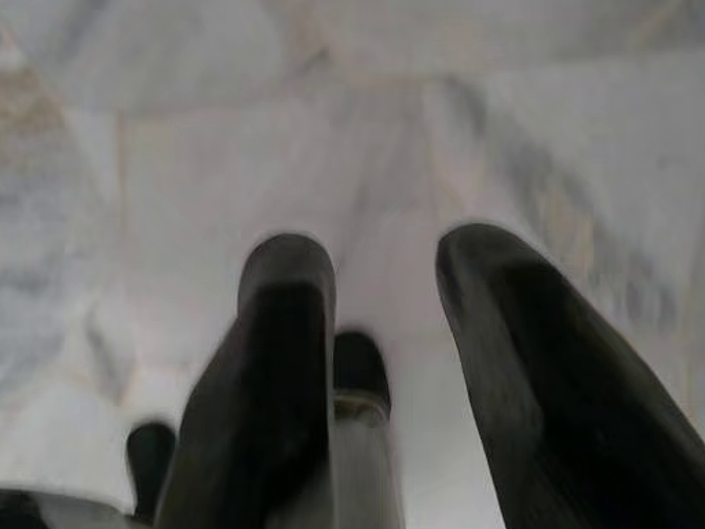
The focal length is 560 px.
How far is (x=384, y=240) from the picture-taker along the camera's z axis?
2.093 feet

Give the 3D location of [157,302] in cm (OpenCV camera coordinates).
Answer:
(-23.2, 4.5, 65.2)

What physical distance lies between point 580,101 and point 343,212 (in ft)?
0.970

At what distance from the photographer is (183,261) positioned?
2.137ft

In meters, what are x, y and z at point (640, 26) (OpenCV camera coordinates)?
(0.325, -0.268, 0.627)

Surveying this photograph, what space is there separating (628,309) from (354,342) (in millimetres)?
303

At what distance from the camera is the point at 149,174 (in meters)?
0.656

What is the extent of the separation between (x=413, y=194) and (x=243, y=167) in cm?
20.3

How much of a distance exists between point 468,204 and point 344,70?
213 millimetres

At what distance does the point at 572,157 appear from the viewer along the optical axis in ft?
2.062

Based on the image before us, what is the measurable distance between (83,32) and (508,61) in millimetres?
519

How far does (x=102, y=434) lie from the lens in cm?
65.2

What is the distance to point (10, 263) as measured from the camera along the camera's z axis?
2.185 feet

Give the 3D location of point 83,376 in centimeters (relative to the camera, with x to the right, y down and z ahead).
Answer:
(-32.4, 13.5, 65.5)

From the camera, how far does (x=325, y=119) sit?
64.5cm

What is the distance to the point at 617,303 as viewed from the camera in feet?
2.042

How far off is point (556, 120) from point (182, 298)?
478 millimetres

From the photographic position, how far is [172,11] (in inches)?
25.93
